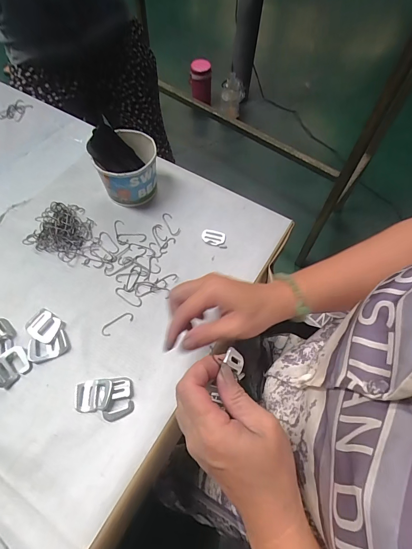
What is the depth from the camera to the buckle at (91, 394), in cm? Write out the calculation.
Opposite edges: (74, 396), (112, 396)
Actual size across the view ≈ 4.3 cm
Size in pixels = 112 - 74 = 38 px
Focal length ≈ 320 px
Distance from the camera = focal length × actual size / size in pixels = 320 × 4.3 / 38 = 36.2 cm
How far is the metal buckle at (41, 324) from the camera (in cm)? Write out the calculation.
Opposite edges: (54, 314), (32, 339)
Actual size across the view ≈ 4.2 cm
Size in pixels = √((54 - 32)² + (339 - 314)²) = 33 px
Distance from the camera = focal length × actual size / size in pixels = 320 × 4.2 / 33 = 40.7 cm
